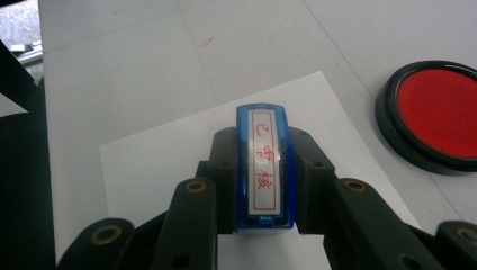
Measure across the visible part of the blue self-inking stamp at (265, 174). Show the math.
Physical span ≈ 5.0 cm
Edges: (265, 104), (265, 232)
Span in pixels = 232 − 104 = 128 px
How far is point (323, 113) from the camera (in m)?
0.15
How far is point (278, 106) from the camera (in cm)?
10.2
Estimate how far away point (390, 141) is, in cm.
13.8
